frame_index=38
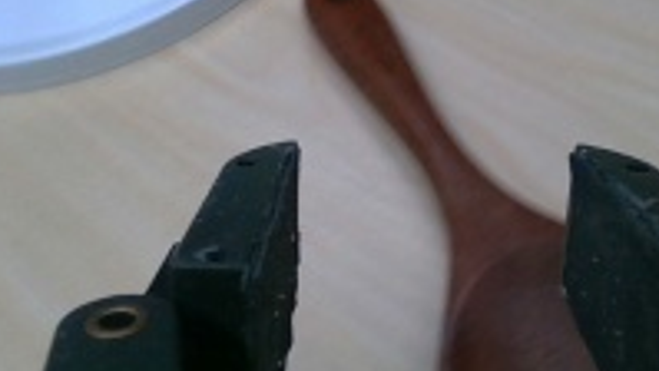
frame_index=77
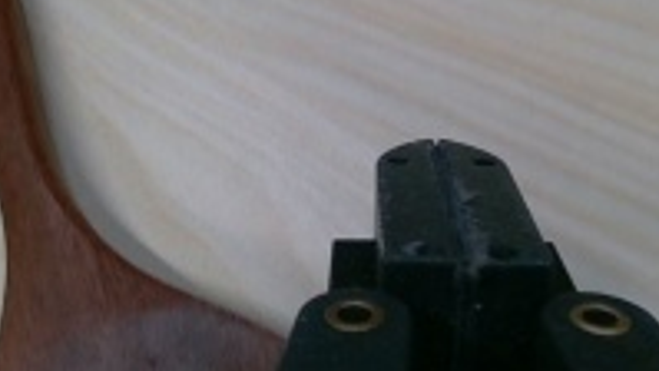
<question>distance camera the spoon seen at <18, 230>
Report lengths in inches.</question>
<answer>5.6 inches.</answer>
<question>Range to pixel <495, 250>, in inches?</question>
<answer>3.0 inches.</answer>
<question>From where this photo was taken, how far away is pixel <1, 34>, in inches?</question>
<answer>6.6 inches.</answer>
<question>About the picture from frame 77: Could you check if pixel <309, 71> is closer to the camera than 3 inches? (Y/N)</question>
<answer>N.</answer>
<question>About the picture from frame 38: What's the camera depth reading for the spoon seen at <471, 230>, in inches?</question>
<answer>6.9 inches.</answer>
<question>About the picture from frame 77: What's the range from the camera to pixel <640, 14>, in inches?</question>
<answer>6.6 inches.</answer>
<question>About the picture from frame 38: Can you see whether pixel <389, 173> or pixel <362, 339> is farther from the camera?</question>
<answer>Pixel <389, 173>.</answer>
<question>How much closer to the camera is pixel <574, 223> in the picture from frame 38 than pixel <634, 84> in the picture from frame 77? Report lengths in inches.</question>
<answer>2.3 inches.</answer>
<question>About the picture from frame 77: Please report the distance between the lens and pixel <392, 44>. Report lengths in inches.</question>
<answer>6.7 inches.</answer>
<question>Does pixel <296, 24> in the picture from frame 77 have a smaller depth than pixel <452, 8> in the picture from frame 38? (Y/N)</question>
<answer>Y.</answer>
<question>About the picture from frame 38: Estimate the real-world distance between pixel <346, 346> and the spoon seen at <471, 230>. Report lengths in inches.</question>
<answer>1.6 inches.</answer>
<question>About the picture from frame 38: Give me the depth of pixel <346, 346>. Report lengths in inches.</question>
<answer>6.9 inches.</answer>
